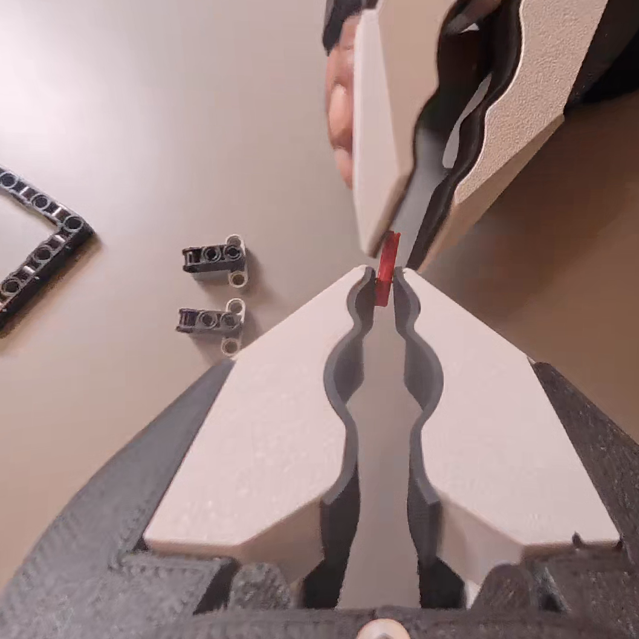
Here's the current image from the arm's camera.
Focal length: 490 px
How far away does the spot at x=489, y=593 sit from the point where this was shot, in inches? 2.2 inches
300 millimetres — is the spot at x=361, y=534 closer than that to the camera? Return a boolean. true
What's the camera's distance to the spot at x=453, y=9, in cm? 13.2 centimetres
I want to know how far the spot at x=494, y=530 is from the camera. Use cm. 6.3 centimetres
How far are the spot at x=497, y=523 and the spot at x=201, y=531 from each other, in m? 0.040 metres
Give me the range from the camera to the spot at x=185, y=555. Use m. 0.067 metres
